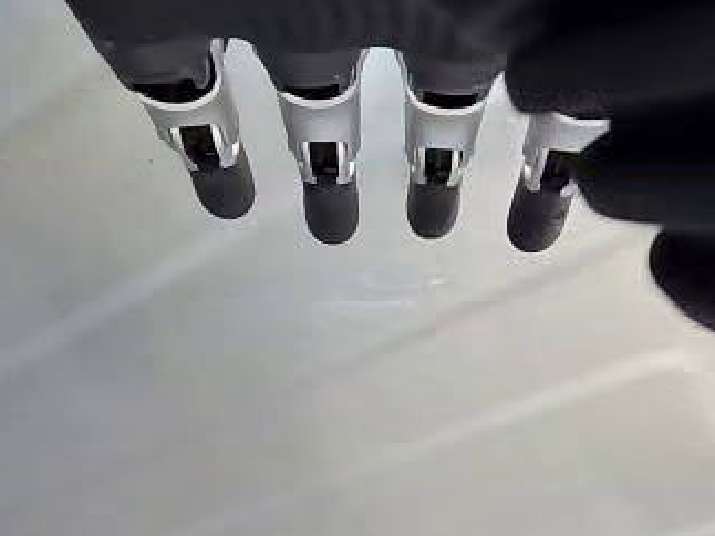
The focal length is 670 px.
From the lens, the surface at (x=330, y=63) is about 10.2 cm away.
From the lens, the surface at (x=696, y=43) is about 5.1 cm away.
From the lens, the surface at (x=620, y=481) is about 23.1 cm away.
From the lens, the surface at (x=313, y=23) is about 7.8 cm away.
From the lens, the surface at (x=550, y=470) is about 23.0 cm away.
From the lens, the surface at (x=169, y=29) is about 8.0 cm away.
